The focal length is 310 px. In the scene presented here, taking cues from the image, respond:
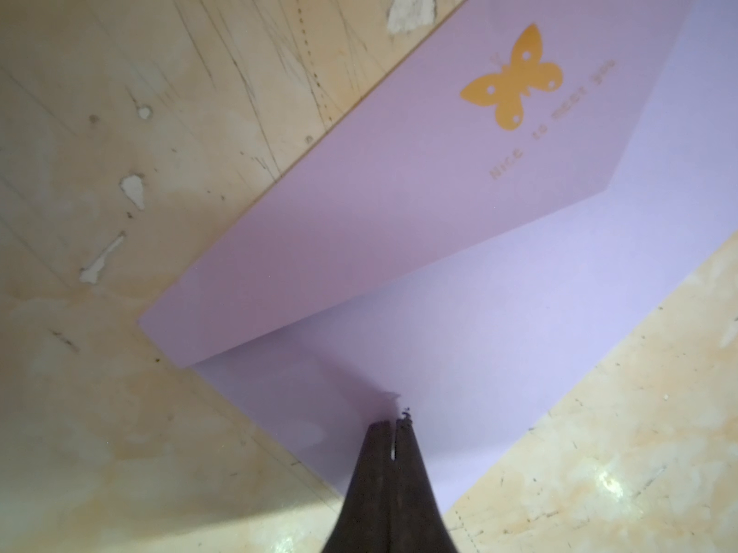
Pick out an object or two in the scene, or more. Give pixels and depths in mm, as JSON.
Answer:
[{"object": "lilac envelope", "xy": [465, 286], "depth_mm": 90}]

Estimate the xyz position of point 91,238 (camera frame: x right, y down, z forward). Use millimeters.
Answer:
(-66, -9, 77)

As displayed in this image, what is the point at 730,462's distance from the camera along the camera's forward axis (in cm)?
12.3

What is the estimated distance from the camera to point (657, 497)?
0.398 ft

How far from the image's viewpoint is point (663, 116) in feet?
0.277

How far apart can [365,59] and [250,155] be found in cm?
3.6

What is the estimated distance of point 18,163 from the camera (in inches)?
2.82

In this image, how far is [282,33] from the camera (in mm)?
71

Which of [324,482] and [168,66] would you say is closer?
[168,66]

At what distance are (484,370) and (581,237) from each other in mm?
49

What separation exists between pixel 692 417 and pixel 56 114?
0.216 m

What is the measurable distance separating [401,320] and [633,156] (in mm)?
82

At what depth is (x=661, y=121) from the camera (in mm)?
85

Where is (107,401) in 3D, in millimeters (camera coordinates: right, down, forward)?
(-68, 30, 86)

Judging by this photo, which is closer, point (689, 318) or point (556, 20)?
point (556, 20)

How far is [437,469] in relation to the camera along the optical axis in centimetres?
10.3

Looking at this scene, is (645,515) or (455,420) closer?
(455,420)

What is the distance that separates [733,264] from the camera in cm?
10.2
